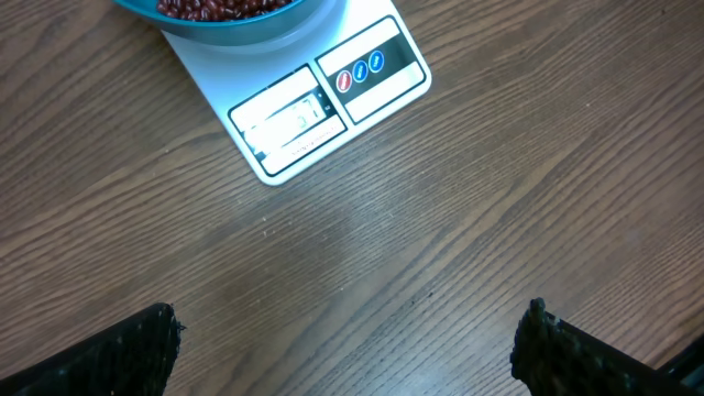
<question>Lateral offset direction of the blue bowl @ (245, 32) relative to the TCP: left or right?</question>
<answer>left</answer>
<question>Where's the white scale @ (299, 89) relative to you, gripper frame, all three ways? I need it in cm. Leave out the unit. Use signs: + is left and up and forward.</question>
<answer>[3.8, 3.0, 19.5]</answer>
<question>Advance the TCP 12 cm along its approach direction: would it remain short of the blue bowl?</question>
<answer>yes</answer>
<question>quick one: wrist camera frame, up or down for the fingers to point at the blue bowl</question>
<answer>up</answer>
